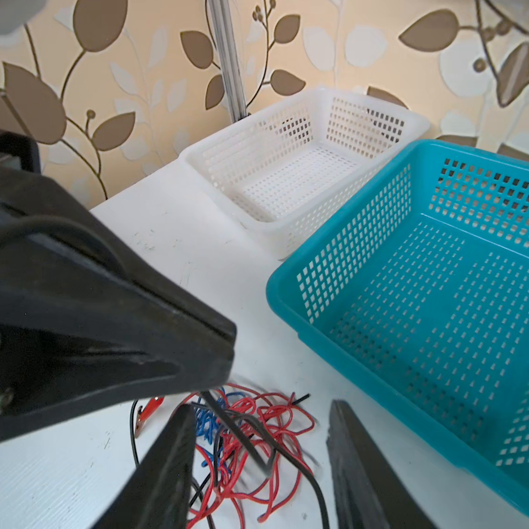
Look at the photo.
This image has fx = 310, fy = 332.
[request] If the hand keeps moving straight where it points, how far until the fingertips are level with the teal basket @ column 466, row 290?
[reply] Approximately 274 mm.
